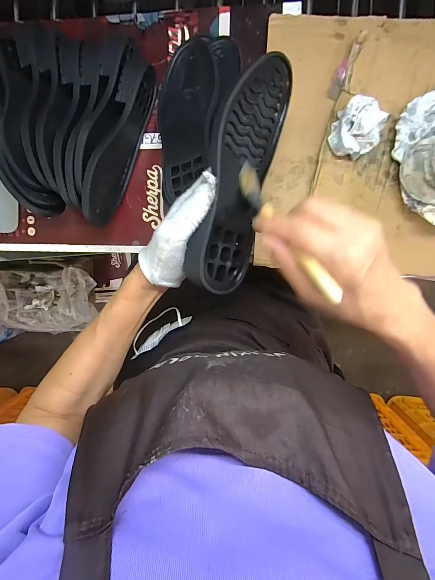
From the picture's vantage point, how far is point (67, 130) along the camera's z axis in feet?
1.083

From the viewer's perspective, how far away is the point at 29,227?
1.391ft

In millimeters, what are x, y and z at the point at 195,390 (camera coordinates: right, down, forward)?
(-16, 66, 200)

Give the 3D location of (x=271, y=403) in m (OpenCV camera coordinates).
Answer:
(0.037, 0.078, 0.212)

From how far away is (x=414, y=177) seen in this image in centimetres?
34.2

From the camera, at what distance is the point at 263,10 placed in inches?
14.35

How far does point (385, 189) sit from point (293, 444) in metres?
0.335

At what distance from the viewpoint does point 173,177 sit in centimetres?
34.0

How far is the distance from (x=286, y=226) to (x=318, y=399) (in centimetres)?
13.3

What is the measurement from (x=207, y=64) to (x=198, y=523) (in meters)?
0.446

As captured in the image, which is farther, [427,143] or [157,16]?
[157,16]

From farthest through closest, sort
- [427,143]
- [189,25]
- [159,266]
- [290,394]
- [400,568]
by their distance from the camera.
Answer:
[189,25]
[427,143]
[159,266]
[290,394]
[400,568]

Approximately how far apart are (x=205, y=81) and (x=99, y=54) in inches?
5.14

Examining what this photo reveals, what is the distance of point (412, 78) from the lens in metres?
0.359

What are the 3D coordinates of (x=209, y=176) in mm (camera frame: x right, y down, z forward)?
(-7, -91, 228)

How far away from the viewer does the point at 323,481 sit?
0.616ft

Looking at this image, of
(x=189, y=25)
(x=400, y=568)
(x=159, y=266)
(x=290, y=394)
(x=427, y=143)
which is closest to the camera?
(x=400, y=568)

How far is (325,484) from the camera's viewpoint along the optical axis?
0.612 feet

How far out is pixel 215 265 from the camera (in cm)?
26.6

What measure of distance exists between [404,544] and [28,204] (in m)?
0.452

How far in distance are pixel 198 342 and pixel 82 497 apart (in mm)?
206

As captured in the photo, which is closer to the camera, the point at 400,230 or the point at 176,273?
the point at 176,273

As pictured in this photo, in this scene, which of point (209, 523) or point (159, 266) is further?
point (159, 266)
